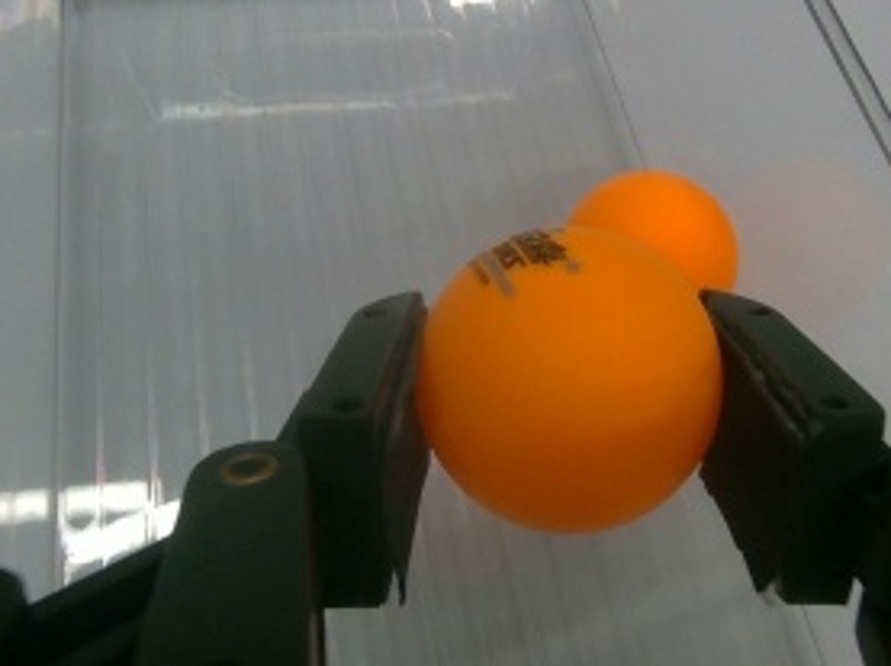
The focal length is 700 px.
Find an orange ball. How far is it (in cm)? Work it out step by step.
Pixel: (644, 204)
Endpoints: (600, 186), (738, 255)
Size in the image = √((738 − 600)² + (255 − 186)²) = 154 px
True size ≈ 3.3 cm
Depth = focal length × true size ÷ size in the image = 700 × 3.3 ÷ 154 = 15.0 cm
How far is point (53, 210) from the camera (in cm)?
17.1
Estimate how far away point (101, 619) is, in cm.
6.3
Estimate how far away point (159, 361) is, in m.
0.161
